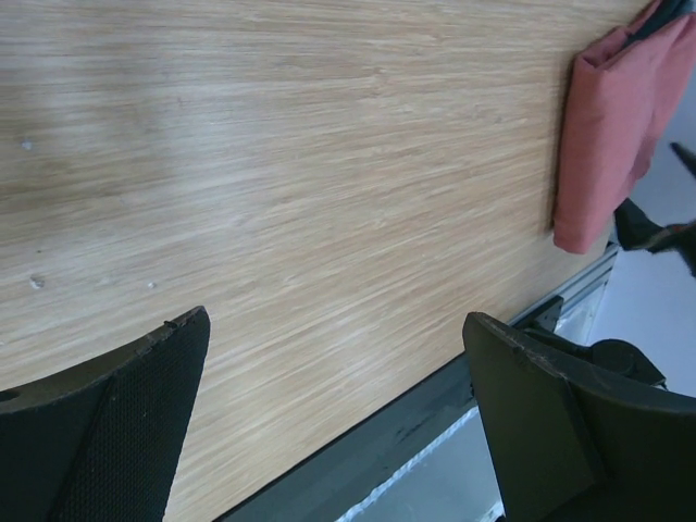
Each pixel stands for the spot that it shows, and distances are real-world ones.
Q: Please compute the straight-line distance between point 552,413 and point 110,306.
A: 184 millimeters
Q: Please compute the straight-line distance between point 630,404 and point 99,459.
A: 94 millimeters
Q: Please compute the straight-line distance between point 315,501 and point 423,413.
A: 142 millimeters
Q: What's the distance from my viewpoint to point 658,250?
A: 503 millimeters
Q: If I'm looking through this camera, how far away is point 99,459?
A: 81 millimeters
Q: What's farther from the viewpoint: point 423,413 or point 630,404?
A: point 423,413
